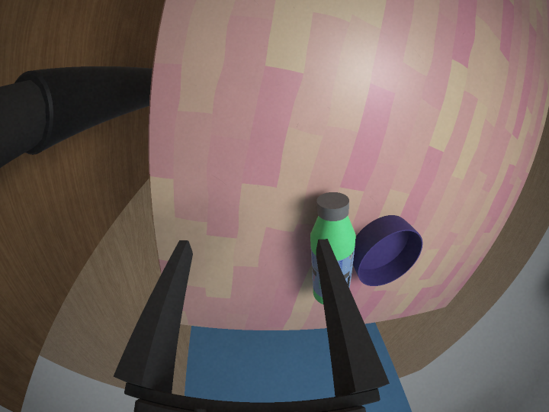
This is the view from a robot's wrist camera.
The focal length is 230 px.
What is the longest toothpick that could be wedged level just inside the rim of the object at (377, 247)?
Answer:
9 centimeters.
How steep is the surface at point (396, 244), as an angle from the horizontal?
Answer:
0 degrees.
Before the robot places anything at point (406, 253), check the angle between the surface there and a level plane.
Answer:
86 degrees.
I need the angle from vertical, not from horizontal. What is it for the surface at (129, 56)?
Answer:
0 degrees.
